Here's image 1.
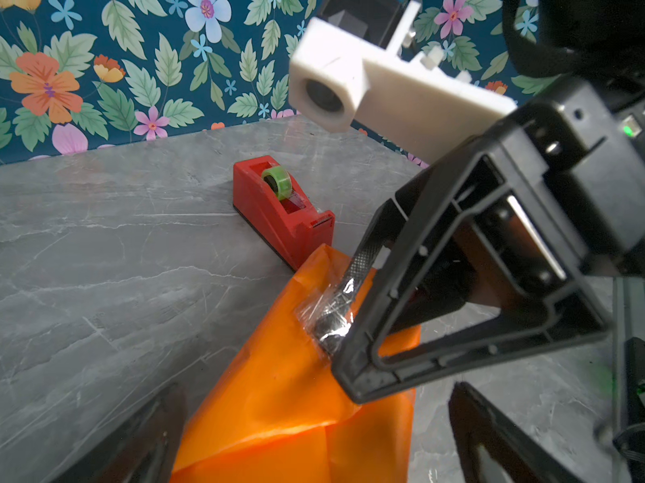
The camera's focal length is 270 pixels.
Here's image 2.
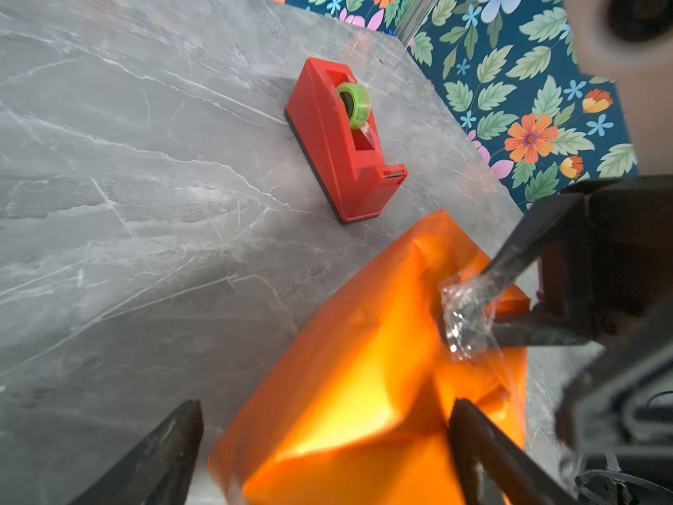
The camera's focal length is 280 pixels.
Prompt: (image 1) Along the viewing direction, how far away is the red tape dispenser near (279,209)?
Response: 12.7 inches.

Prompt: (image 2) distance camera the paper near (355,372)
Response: 3.4 inches.

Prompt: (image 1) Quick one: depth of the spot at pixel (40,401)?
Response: 7.9 inches.

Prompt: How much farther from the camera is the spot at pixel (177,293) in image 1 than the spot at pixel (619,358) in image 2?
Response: 8.3 inches.

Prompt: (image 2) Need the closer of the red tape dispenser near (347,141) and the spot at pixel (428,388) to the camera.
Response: The spot at pixel (428,388).

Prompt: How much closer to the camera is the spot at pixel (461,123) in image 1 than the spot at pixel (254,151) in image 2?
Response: 6.8 inches.

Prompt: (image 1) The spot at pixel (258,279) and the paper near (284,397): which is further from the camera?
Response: The spot at pixel (258,279).

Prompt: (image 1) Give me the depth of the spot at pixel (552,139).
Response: 3.2 inches.

